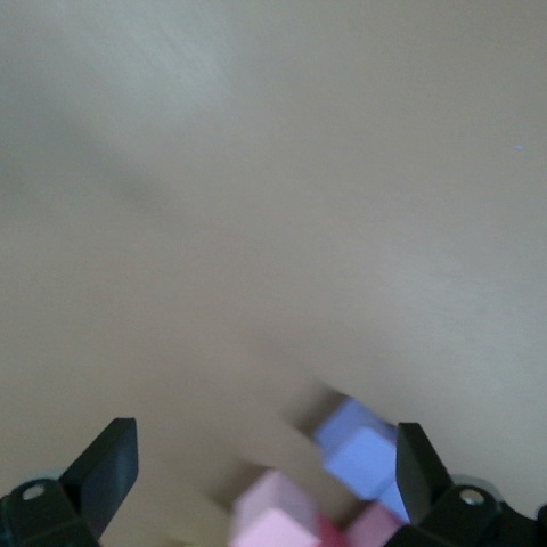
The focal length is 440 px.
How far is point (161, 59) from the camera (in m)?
0.404
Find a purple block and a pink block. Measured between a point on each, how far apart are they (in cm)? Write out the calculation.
Purple block: at (356, 441), depth ≈ 41.5 cm
Pink block: at (275, 513), depth ≈ 42.5 cm
Difference across the image ≈ 10.7 cm
Depth difference = 42.5 − 41.5 = 1.0 cm
Straight-line distance = √(difference across the image² + depth difference²) = √(10.7² + 1.0²) = 10.7 cm
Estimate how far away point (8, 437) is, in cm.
45.9
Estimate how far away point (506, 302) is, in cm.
46.6
